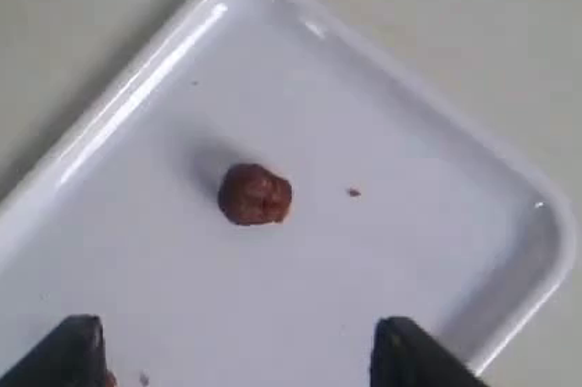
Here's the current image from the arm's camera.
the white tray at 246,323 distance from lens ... 292 millimetres
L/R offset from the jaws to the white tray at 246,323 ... right by 6 millimetres
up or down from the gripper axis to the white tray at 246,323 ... down
